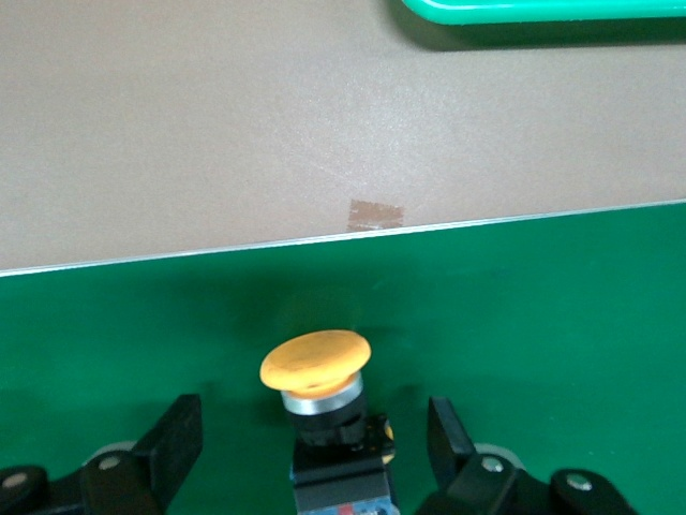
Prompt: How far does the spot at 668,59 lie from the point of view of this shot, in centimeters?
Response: Approximately 22.0 centimeters.

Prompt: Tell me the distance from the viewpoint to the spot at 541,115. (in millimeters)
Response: Around 223 millimeters.

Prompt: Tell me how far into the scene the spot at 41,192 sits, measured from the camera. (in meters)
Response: Roughly 0.223 meters.

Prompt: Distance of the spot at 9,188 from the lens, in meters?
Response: It's 0.223 meters away.

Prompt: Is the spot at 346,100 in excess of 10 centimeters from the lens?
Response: Yes

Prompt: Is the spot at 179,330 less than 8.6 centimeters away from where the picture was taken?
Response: No

